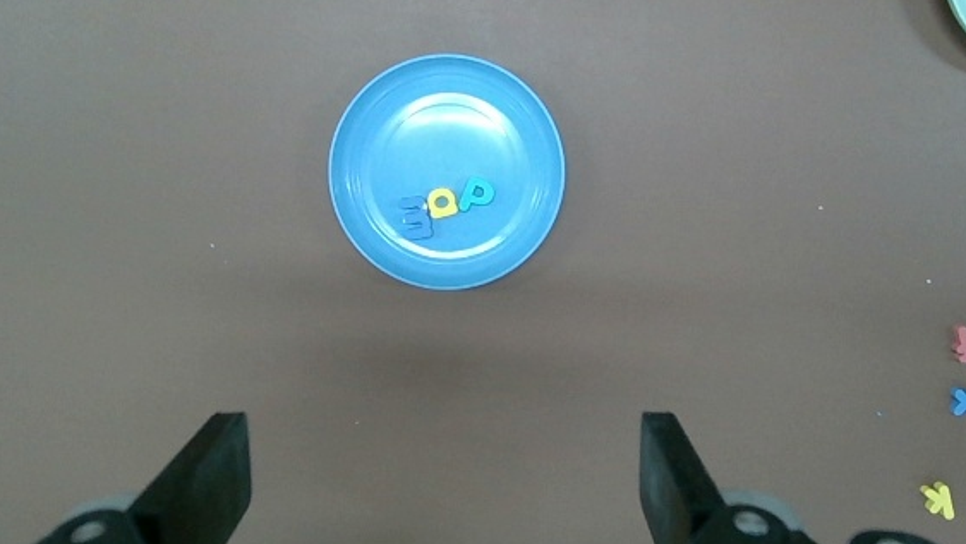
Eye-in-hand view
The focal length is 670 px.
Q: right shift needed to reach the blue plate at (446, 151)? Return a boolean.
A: false
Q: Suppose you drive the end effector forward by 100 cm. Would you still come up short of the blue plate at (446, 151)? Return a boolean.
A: false
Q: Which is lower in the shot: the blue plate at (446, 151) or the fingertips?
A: the fingertips
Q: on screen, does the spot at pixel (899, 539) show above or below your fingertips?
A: below
